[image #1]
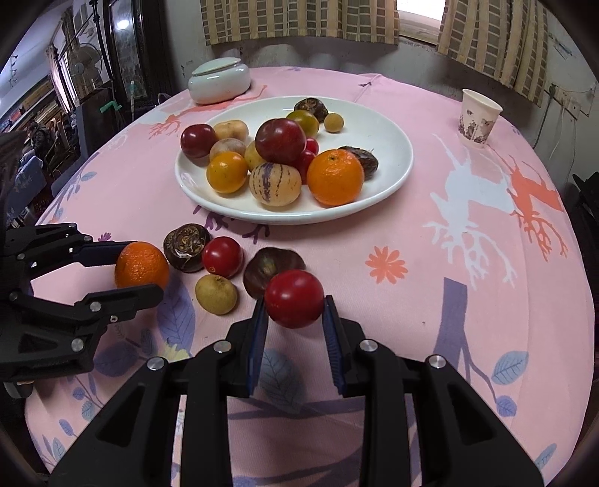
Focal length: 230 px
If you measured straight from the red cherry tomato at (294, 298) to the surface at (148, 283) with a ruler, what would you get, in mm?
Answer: 93 mm
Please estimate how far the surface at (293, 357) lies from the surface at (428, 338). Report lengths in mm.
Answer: 93 mm
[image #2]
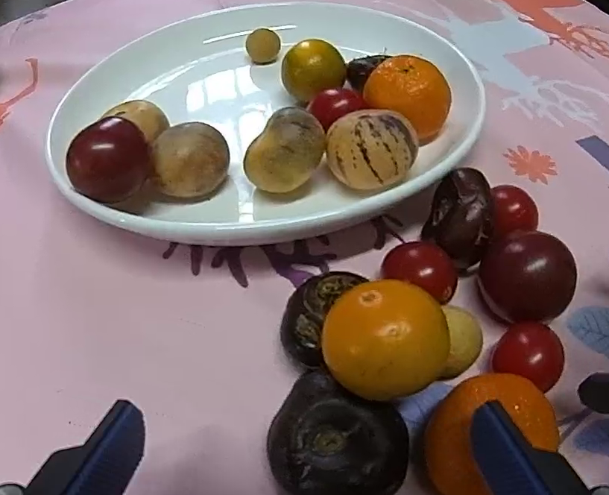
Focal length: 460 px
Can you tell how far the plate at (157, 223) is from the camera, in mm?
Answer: 172 mm
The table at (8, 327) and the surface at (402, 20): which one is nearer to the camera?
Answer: The table at (8, 327)
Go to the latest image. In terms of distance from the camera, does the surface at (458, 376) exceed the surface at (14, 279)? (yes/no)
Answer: No
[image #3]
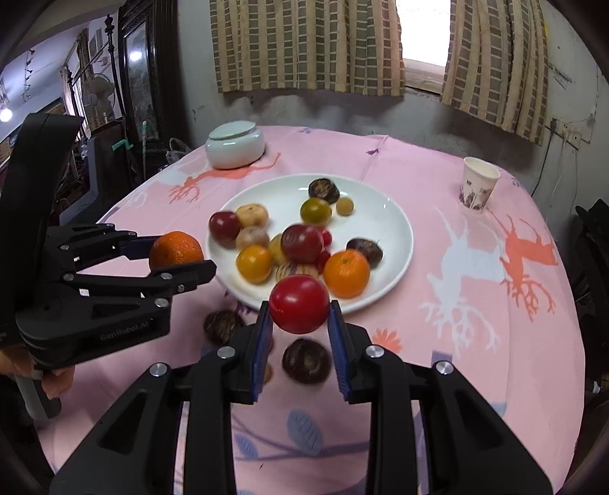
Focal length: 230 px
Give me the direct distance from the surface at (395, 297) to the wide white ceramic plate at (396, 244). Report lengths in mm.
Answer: 71 mm
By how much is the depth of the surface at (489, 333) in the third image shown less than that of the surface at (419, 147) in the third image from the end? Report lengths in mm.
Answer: 72 mm
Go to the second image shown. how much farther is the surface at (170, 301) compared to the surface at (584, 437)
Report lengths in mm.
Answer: 49 mm
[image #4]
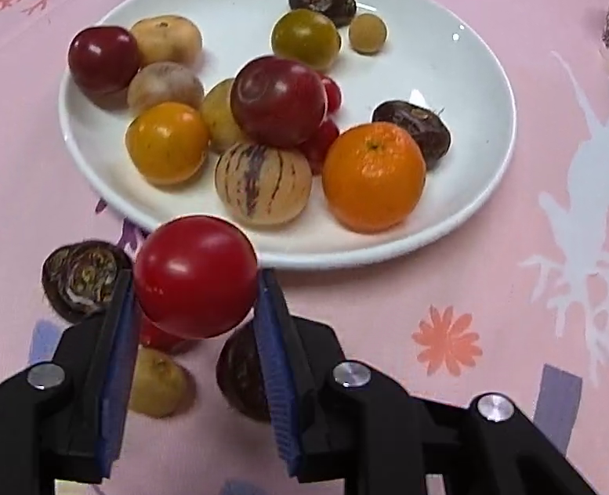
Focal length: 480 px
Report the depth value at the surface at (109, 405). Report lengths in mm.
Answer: 78 mm
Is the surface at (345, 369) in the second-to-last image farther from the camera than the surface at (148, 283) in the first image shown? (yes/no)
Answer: No
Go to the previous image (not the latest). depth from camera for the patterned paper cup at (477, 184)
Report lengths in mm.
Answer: 289 mm
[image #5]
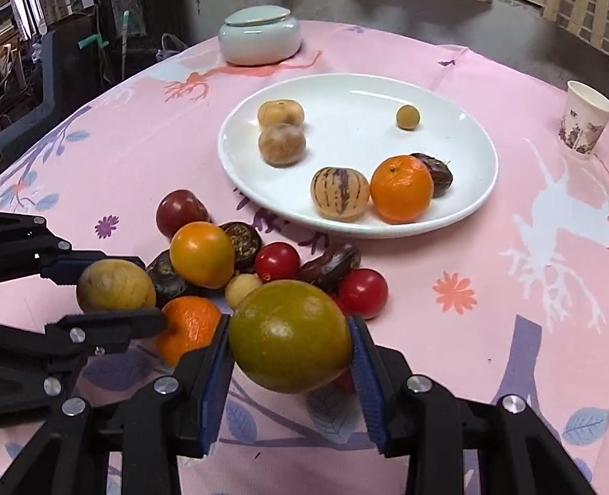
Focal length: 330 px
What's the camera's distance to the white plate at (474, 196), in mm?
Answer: 227 mm
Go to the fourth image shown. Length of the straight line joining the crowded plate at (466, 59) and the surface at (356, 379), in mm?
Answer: 257 mm
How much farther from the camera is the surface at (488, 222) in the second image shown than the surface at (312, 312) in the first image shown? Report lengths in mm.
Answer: 65 mm
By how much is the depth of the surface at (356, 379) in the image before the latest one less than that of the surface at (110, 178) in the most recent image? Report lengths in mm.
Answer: 214 mm
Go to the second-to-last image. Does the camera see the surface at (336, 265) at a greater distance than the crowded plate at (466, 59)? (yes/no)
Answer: No
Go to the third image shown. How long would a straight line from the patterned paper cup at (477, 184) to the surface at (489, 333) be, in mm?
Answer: 237 mm
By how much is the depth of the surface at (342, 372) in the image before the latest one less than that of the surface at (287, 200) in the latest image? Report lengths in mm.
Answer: 169 mm
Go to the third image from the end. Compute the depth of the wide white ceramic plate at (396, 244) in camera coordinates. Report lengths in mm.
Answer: 276 mm
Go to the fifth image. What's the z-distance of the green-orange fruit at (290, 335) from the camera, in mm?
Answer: 97 mm
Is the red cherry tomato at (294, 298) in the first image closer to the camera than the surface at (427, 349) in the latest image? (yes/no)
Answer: Yes
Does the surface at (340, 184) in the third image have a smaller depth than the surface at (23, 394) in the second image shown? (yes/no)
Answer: No
